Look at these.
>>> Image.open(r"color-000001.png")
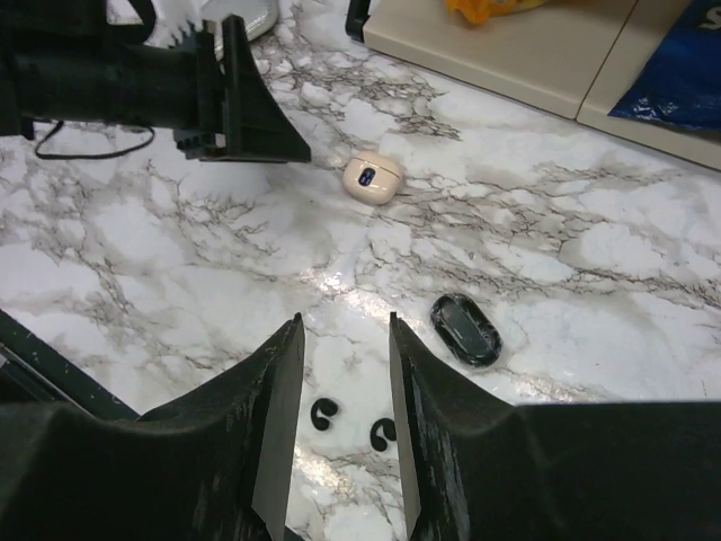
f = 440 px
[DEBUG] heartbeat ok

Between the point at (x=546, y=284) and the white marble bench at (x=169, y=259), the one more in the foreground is the point at (x=546, y=284).
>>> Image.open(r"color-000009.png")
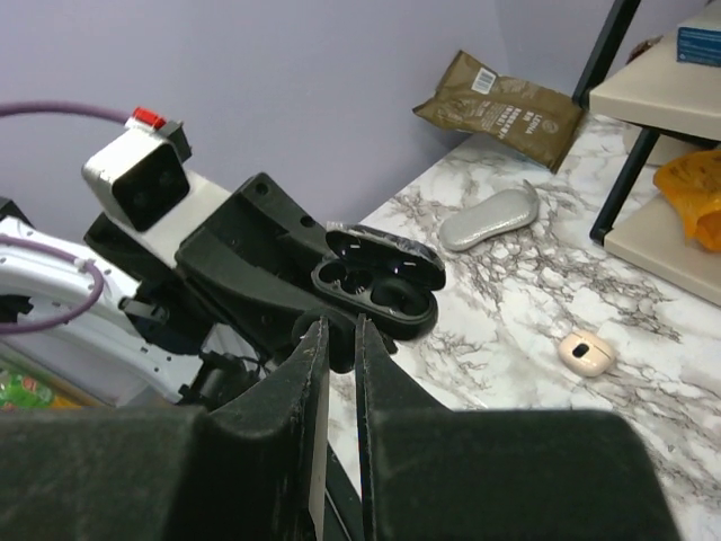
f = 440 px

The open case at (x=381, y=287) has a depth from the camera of 213mm.
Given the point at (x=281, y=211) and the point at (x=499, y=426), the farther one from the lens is the point at (x=281, y=211).
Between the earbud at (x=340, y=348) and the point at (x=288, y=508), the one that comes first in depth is the point at (x=288, y=508).
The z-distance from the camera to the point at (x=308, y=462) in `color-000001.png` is 370mm.
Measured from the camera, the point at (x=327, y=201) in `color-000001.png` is 437mm away.
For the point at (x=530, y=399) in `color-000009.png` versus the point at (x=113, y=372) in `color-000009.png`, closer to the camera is the point at (x=530, y=399) in `color-000009.png`.
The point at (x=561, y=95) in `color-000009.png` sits 778mm from the camera.
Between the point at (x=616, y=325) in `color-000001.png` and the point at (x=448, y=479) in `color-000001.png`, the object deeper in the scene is the point at (x=616, y=325) in `color-000001.png`.
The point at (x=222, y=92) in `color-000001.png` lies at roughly 323mm from the camera.
